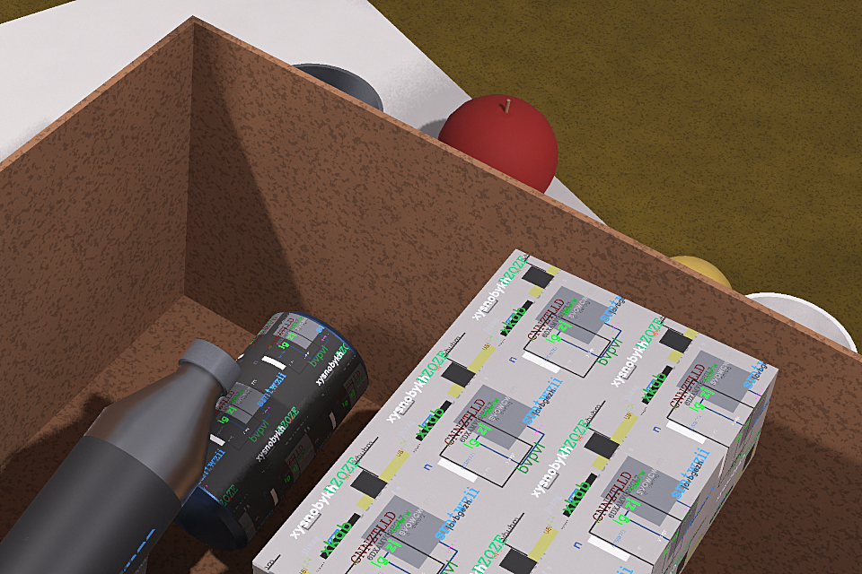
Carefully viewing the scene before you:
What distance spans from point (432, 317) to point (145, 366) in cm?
19.1

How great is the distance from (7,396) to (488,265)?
0.274m

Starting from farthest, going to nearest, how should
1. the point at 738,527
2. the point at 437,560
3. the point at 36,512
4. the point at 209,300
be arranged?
the point at 209,300 > the point at 738,527 > the point at 36,512 > the point at 437,560

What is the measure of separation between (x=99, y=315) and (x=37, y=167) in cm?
15.6

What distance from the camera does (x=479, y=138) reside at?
3.584 ft

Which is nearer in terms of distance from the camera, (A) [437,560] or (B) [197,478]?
(A) [437,560]

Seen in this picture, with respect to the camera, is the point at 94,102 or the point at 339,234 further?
the point at 339,234

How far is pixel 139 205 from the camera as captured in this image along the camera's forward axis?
94.1 cm

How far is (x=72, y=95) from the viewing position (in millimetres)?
1172

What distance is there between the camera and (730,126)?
2.628 m

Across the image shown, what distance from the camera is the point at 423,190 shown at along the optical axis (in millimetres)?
878

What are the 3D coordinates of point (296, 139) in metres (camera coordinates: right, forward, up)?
(-0.073, 0.908, 0.081)

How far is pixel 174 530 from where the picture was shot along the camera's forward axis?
0.930m

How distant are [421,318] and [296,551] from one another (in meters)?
0.284

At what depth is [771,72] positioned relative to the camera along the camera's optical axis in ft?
8.985

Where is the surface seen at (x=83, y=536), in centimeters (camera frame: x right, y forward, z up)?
(-16.1, 76.9, -11.6)

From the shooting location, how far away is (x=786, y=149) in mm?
2606

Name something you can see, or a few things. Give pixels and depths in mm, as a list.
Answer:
- can [272,426]: 864 mm
